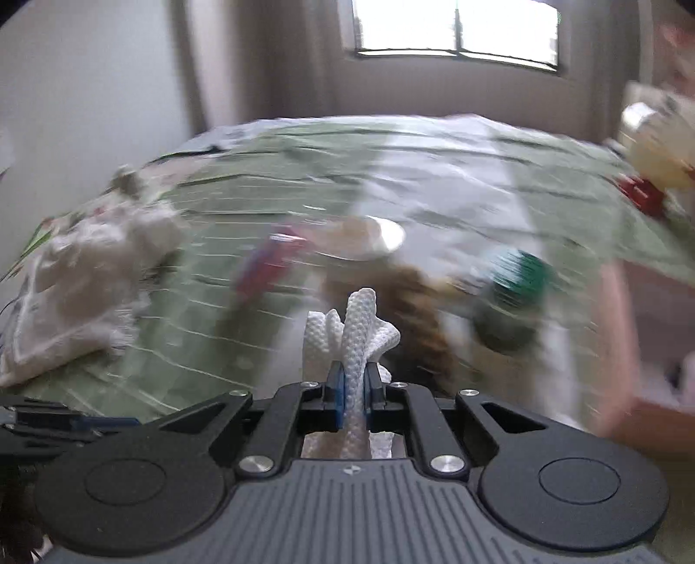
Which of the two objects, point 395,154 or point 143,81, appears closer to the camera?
point 395,154

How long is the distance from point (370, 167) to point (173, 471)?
2.255ft

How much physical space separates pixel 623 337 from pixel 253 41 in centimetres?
229.0

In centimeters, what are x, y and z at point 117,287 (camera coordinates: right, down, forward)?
(-30.8, -0.9, 34.4)

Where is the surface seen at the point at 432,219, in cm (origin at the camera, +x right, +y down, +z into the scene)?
(12.3, -11.4, 47.5)

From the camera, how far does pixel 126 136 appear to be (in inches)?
41.62

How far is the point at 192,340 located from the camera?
323 mm

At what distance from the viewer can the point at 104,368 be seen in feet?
0.963

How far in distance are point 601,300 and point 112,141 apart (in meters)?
1.642

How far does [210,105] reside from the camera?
1.398 meters

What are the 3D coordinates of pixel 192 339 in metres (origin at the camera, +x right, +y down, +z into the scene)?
(-0.176, 0.050, 0.326)

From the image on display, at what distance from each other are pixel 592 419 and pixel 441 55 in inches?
80.71

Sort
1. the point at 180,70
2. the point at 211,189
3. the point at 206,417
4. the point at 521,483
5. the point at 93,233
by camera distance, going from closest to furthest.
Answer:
the point at 521,483 → the point at 206,417 → the point at 93,233 → the point at 211,189 → the point at 180,70

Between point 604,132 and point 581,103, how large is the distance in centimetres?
22.8

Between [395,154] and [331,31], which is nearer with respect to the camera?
[395,154]

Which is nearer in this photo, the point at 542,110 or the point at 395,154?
the point at 395,154

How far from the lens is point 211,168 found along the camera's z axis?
796 millimetres

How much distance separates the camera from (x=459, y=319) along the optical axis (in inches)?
12.58

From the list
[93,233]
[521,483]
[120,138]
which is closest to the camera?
[521,483]

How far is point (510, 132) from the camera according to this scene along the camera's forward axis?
2.882ft

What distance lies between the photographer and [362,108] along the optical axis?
186.4 cm

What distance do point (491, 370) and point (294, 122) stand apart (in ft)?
4.034

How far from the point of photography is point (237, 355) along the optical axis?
0.305 metres
